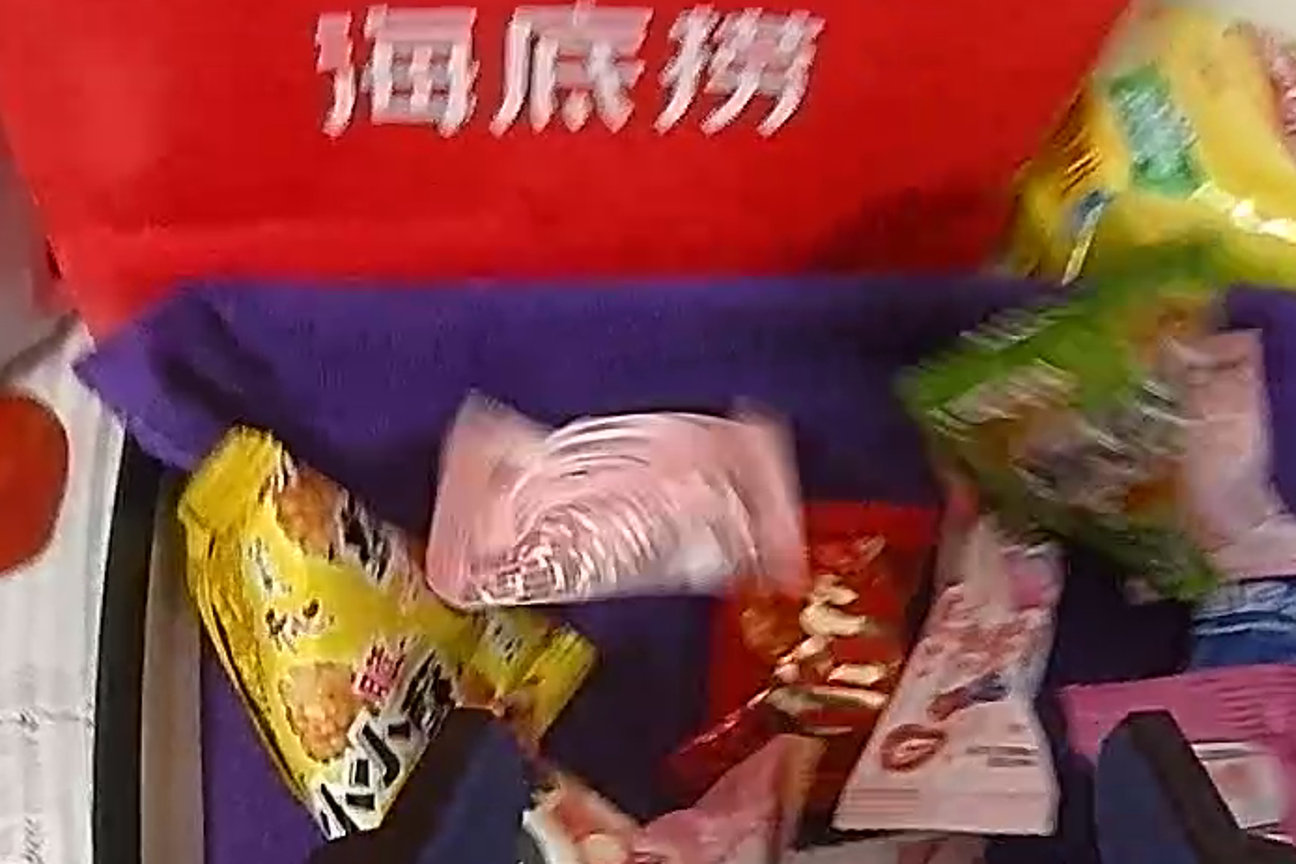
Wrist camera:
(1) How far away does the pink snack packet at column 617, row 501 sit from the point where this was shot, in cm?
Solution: 22.8 cm
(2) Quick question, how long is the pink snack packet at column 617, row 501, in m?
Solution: 0.074 m
